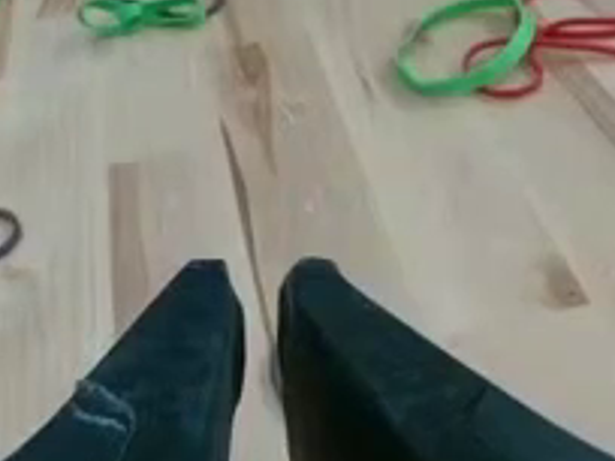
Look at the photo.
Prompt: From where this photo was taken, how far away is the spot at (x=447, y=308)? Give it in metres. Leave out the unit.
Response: 0.284

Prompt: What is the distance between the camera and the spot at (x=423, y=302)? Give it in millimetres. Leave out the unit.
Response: 287

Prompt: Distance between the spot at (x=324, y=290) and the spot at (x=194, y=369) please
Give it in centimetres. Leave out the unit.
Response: 2.4

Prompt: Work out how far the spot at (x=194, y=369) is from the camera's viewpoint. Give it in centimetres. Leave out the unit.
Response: 7.8

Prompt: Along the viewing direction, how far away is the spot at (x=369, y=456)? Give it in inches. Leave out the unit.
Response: 3.0

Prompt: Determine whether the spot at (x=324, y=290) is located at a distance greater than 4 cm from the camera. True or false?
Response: true

